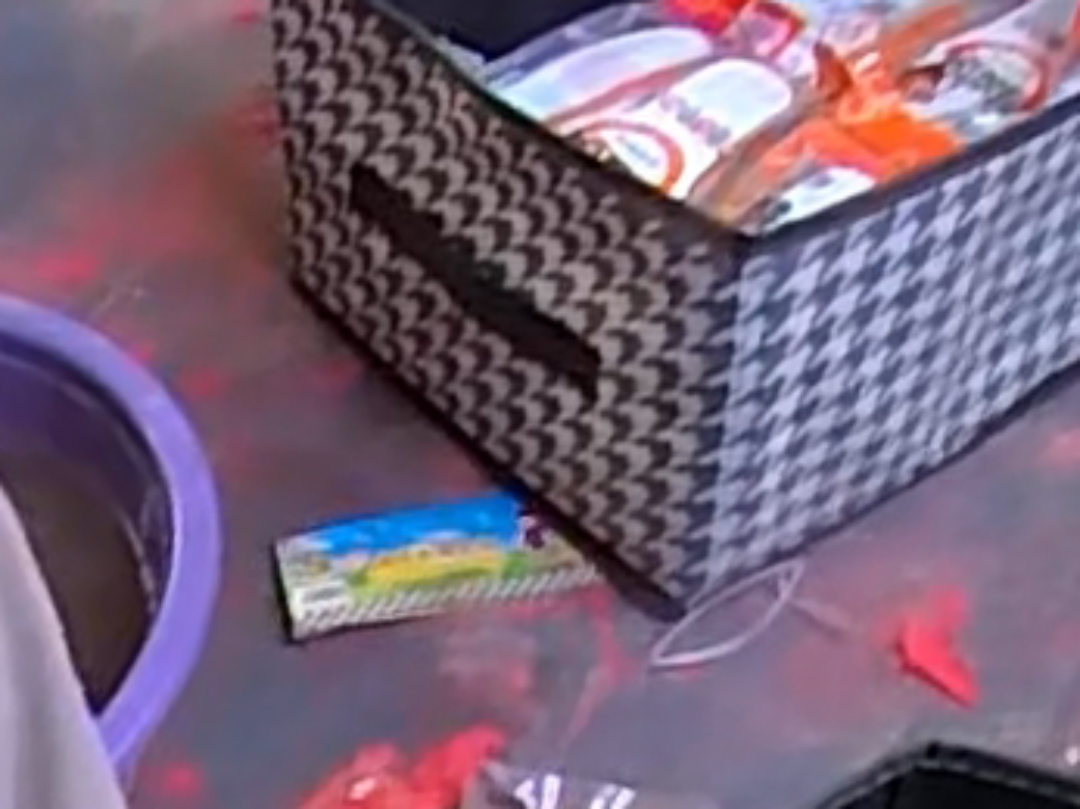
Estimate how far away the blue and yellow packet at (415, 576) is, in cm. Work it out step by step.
Edge pixels: (279, 598), (572, 544)
True size ≈ 12.0 cm
Apparent size = sqrt((572 - 279)^2 + (598 - 544)^2) = 298 px
Focal length ≈ 2040 px
Depth = focal length * true size / apparent size = 2040 * 12.0 / 298 = 82.1 cm
